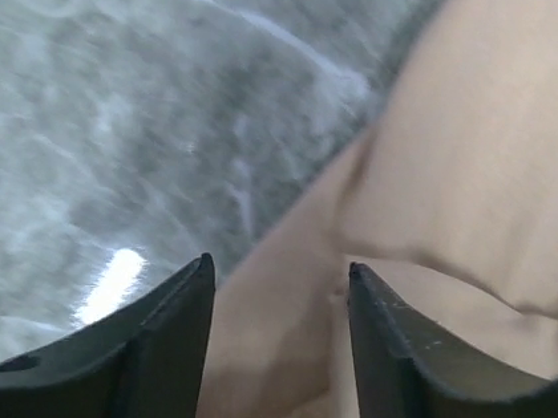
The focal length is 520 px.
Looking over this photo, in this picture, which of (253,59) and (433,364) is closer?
(433,364)

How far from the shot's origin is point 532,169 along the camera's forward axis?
0.621 ft

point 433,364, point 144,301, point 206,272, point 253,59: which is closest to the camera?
point 433,364

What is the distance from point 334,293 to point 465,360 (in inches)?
4.11

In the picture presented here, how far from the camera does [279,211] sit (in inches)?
7.24

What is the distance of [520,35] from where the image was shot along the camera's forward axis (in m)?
0.181

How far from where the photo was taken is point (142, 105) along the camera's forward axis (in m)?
0.174

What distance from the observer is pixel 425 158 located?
185mm

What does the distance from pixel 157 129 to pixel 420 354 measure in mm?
124

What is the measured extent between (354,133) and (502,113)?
56 mm

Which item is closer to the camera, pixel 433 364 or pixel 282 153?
pixel 433 364

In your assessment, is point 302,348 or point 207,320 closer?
point 207,320

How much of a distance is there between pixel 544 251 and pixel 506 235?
17mm

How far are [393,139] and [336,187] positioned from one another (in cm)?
2.6

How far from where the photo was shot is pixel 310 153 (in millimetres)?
181

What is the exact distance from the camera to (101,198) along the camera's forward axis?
0.178 metres

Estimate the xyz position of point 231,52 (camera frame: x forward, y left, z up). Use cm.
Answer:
(17.3, 1.5, 5.2)

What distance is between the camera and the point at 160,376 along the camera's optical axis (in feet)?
0.319

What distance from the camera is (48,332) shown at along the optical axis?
0.601 ft

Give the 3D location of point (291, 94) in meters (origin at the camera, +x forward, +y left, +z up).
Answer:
(0.177, -0.004, 0.039)

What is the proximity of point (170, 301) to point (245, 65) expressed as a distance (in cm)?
9.4

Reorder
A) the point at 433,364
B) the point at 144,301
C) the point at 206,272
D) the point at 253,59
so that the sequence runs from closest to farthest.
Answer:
the point at 433,364 → the point at 144,301 → the point at 206,272 → the point at 253,59

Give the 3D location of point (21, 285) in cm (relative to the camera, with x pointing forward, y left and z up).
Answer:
(18.0, 8.7, -2.6)
